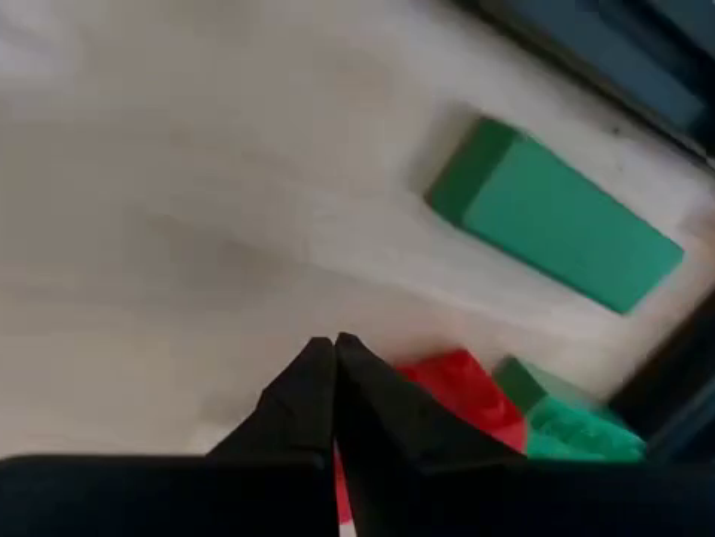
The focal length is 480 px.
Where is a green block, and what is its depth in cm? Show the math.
Location: (508, 193)
Opposite edges: (530, 264), (586, 179)
Size in pixels = √((586 − 530)² + (264 − 179)²) = 102 px
Real size ≈ 2.3 cm
Distance = focal length × real size / size in pixels = 480 × 2.3 / 102 = 10.8 cm
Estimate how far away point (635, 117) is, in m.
0.119
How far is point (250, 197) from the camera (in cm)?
10.7
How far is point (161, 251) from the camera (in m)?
0.109
